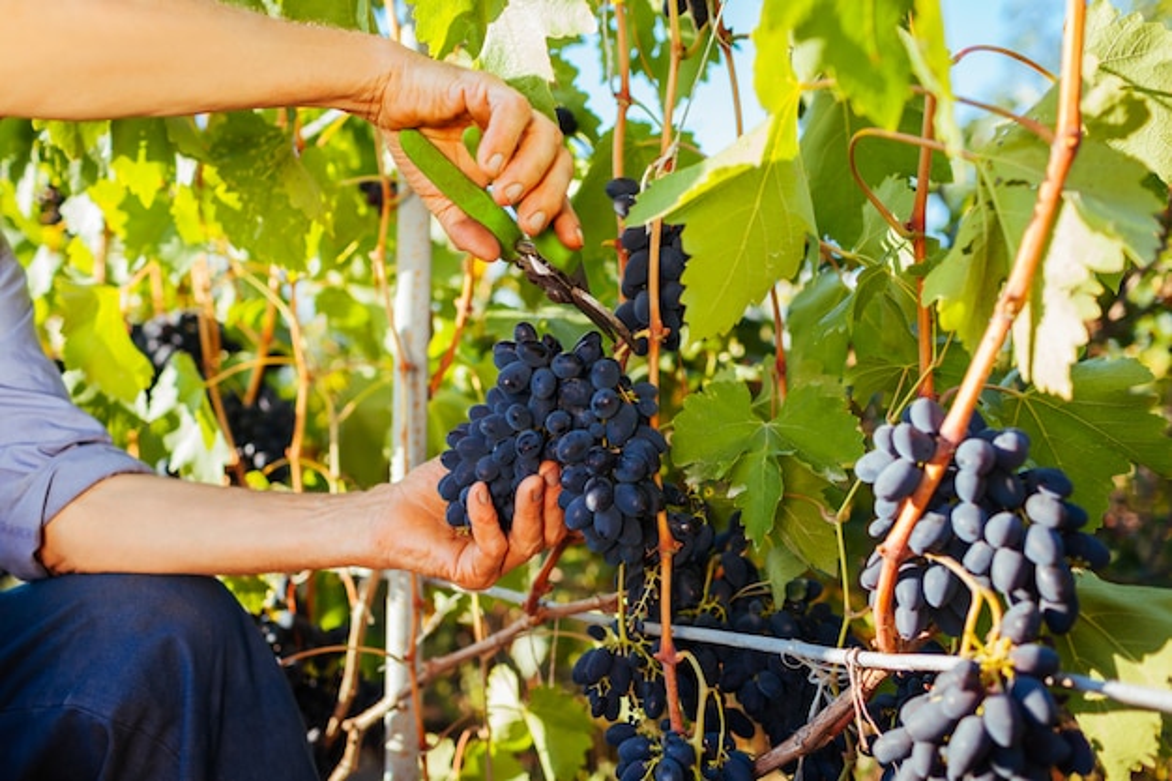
Input: From this photo, how wide is the green grape leaf @ 734,227? In centimeters, please. Digits only.
Output: 12.9
Input: Is the black grape cluster @ 978,525 small enough across to fit a 27 cm opening?
Output: yes
Input: The pruning shears length? In centimeters, please. Digits only.
Output: 19.6
Input: I'd like to know which is nearer the camera: the pruning shears or the black grape cluster @ 978,525.
Output: black grape cluster
